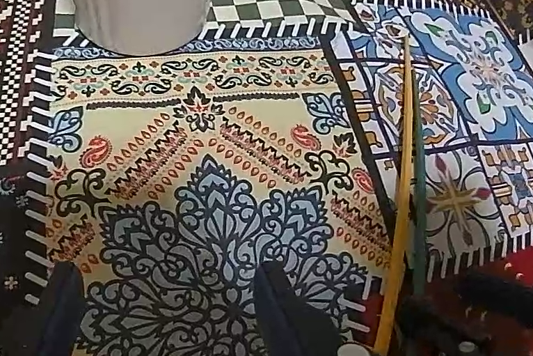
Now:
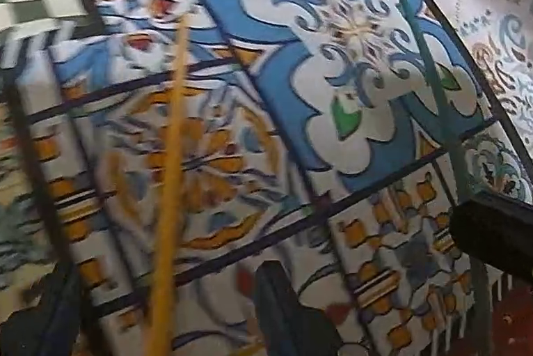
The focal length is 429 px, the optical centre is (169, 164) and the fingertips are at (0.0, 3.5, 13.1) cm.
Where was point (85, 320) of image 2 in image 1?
[367, 159]
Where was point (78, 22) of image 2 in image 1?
[354, 24]
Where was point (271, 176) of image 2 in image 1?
[450, 119]
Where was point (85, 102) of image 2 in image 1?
[365, 60]
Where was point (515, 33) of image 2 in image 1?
out of view
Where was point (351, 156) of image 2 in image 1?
[486, 123]
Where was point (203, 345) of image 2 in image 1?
[423, 188]
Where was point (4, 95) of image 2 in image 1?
[321, 46]
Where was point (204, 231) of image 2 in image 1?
[422, 135]
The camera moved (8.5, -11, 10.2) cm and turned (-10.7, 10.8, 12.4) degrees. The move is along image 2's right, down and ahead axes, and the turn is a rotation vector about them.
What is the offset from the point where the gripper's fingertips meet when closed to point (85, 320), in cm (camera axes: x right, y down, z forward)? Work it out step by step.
Match in image 1: (367, 159)
Lens distortion: noticeable, but triangulation still works here
Corrected for the turn = (367, 159) rotated by (10.7, -10.8, -12.4) degrees = (266, 48)
Disparity in y = 48 - 320 = -272 px
Pixels from centre = 48 - 164 = -116 px
Depth = (focal length · move down - pixels from centre · move ahead) / disparity = (429 · (-11) - (-116) · 10.2) / (-272) = (-4719 - (-1183.2)) / (-272) = -3535.8 / (-272) = 13.0 cm
Right of the camera ≈ -2.7 cm
Down from the camera ≈ 5.0 cm
Offset = (right, down, depth) - fingertips = (-2.7, 5.0, 13.0) - (0.0, 3.5, 13.1) = (-2.7, 1.5, -0.1) cm
If I closed now, would that point be between the fingertips? maybe
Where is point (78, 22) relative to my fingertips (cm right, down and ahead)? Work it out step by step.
Match in image 1: (354, 24)
Lens distortion: too large to triangulate
Depth by eye ≈ 15.6 cm
Right of the camera ≈ -3.5 cm
Down from the camera ≈ -5.5 cm
Offset = (right, down, depth) - fingertips = (-3.5, -5.5, 15.6) - (0.0, 3.5, 13.1) = (-3.5, -9.0, 2.5) cm
If I closed now, would that point be between the fingertips? no
